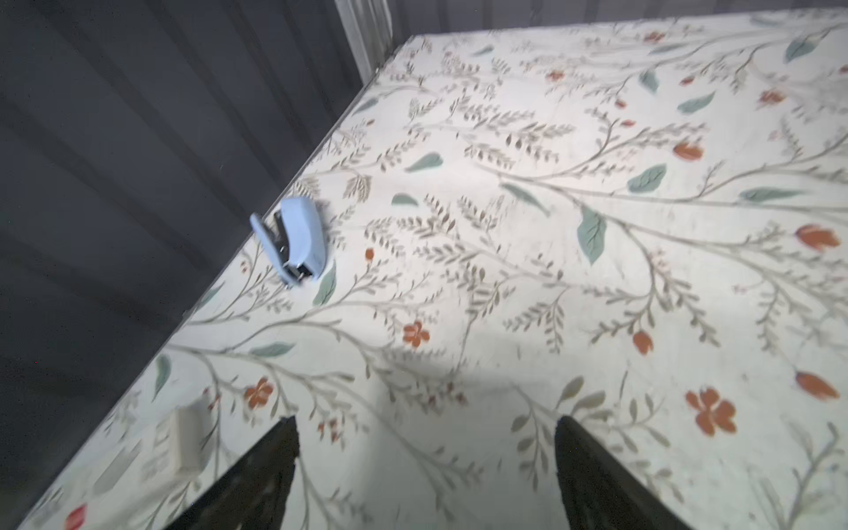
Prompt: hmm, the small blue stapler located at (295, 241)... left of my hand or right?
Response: left

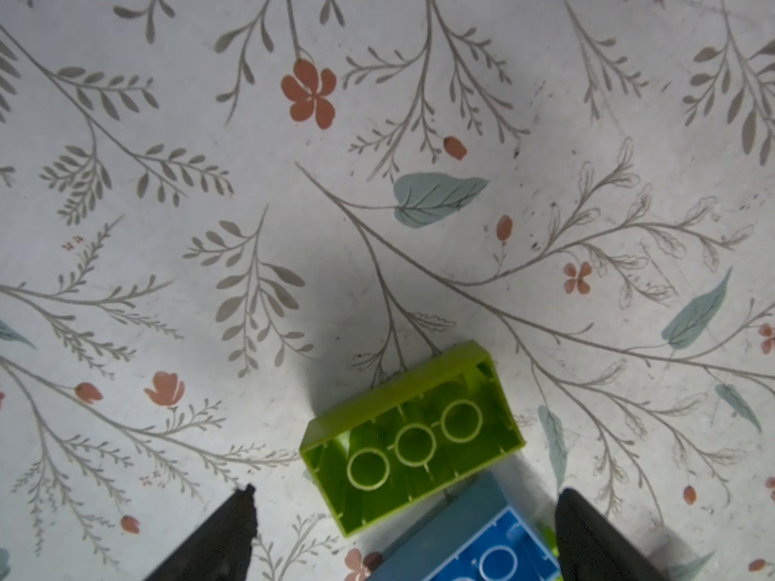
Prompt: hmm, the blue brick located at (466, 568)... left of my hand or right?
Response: right

